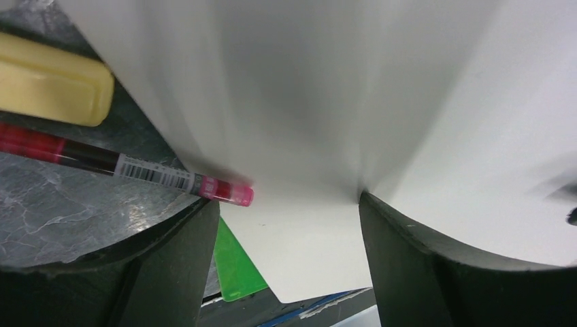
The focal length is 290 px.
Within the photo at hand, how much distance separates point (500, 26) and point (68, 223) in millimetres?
192

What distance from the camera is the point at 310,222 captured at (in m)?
0.166

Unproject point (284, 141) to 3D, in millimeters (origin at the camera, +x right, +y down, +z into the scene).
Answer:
(-4, -10, 126)

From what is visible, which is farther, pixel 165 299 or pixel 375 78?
pixel 375 78

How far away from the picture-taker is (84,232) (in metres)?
0.136

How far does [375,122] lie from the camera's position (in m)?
0.124

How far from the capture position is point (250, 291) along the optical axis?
0.696 ft

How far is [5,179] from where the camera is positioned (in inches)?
4.43

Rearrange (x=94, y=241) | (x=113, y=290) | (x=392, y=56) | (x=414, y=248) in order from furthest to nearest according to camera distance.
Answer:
(x=94, y=241) > (x=392, y=56) > (x=414, y=248) > (x=113, y=290)

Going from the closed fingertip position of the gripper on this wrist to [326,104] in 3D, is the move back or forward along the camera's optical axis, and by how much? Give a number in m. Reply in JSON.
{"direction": "back", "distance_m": 0.033}

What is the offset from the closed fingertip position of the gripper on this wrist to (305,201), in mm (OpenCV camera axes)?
(9, 0, 4)

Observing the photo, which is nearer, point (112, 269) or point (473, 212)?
point (112, 269)

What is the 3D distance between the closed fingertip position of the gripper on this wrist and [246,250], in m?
0.052

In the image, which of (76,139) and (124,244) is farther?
(76,139)

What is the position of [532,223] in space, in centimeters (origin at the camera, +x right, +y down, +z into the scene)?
(15.7, 3.8, 19.1)

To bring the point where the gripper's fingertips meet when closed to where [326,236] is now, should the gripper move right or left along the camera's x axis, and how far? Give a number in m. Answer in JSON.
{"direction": "right", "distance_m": 0.022}

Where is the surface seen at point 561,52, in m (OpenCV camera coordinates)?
(0.102, -0.043, 0.111)

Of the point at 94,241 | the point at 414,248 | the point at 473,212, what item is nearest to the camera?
the point at 414,248

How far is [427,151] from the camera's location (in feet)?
0.452

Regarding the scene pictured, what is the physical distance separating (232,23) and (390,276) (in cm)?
10.1

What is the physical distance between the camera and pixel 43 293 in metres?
0.046

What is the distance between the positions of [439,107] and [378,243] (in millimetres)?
62

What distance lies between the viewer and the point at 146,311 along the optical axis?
0.244 ft

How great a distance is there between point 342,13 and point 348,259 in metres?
0.156

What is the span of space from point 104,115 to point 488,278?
0.406 ft

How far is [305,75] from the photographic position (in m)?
0.108

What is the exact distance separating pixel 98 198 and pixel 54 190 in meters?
0.016
